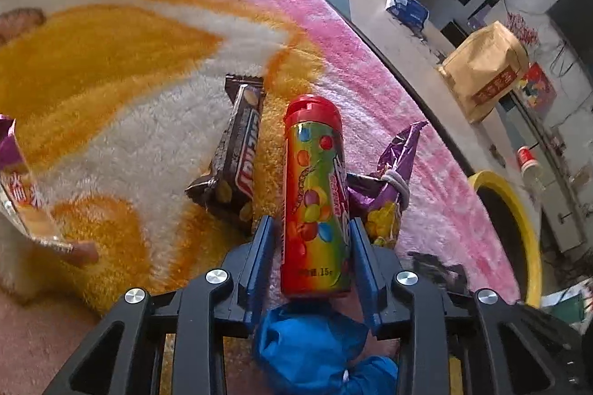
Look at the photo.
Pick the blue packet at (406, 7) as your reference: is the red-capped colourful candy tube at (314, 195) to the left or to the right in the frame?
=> left
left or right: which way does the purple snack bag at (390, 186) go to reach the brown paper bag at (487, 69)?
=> right
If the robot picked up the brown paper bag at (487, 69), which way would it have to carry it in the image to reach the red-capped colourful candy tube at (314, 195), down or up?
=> down
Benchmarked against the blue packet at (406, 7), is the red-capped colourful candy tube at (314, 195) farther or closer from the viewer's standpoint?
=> closer
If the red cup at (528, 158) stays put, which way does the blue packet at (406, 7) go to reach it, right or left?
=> right
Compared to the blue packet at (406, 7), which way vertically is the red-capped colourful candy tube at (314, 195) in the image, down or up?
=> down
